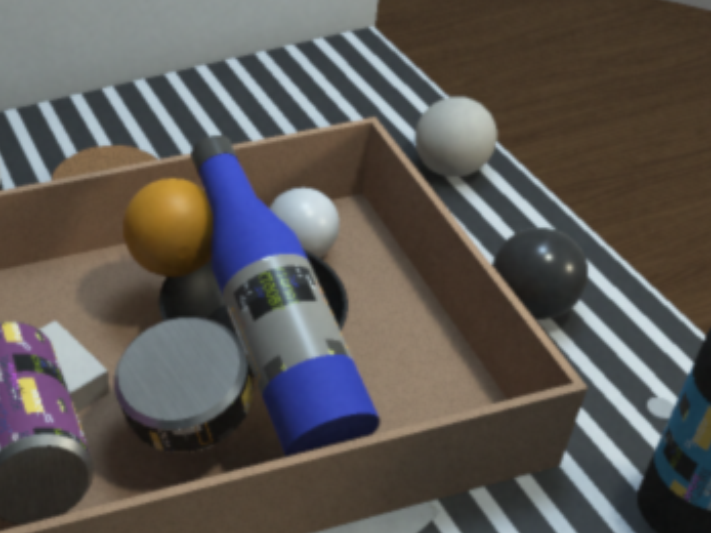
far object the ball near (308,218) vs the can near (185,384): The ball
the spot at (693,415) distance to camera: 63.4 cm
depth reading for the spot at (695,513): 66.7 cm
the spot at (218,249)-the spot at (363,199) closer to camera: The spot at (218,249)
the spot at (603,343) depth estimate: 81.2 cm
